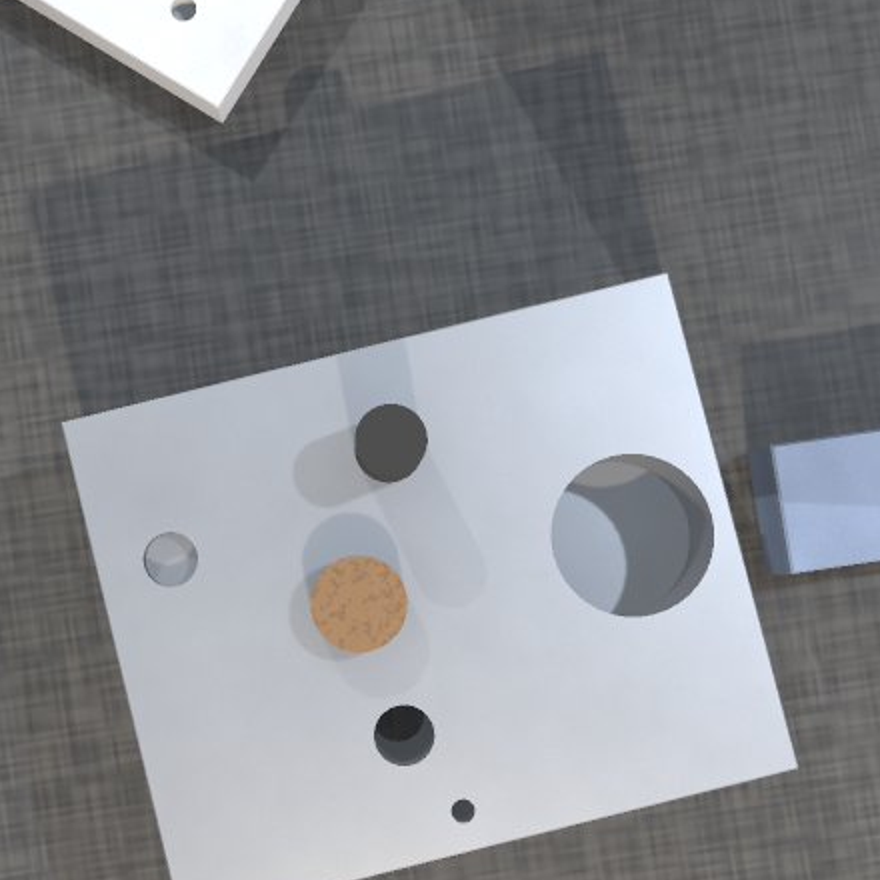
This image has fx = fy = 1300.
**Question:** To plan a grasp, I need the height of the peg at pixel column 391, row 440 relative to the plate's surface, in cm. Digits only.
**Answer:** 2.3

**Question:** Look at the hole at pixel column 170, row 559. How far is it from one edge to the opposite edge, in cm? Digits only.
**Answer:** 1.6

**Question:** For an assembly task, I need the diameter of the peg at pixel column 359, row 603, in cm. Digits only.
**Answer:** 2.7

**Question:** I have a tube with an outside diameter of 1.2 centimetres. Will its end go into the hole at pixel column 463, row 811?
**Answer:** no

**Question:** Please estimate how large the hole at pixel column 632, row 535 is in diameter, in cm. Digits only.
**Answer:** 4.7

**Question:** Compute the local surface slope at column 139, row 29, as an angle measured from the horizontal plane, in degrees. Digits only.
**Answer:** 0

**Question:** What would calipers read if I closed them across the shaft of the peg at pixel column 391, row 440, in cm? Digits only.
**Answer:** 2.0

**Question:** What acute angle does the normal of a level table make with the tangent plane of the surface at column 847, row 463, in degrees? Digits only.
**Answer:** 90

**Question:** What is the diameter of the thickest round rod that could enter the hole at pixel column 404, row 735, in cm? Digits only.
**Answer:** 1.7

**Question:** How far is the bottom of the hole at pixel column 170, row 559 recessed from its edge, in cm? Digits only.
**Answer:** 0.4

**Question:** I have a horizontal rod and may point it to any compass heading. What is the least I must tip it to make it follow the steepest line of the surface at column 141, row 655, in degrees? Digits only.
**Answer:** 0

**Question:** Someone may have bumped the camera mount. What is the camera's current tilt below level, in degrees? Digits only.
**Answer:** 83

